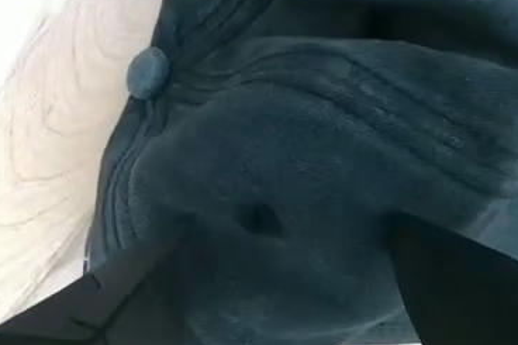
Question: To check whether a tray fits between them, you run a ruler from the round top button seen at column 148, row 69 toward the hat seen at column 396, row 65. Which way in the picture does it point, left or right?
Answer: right

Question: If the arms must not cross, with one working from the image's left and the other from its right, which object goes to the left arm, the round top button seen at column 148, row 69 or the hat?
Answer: the round top button

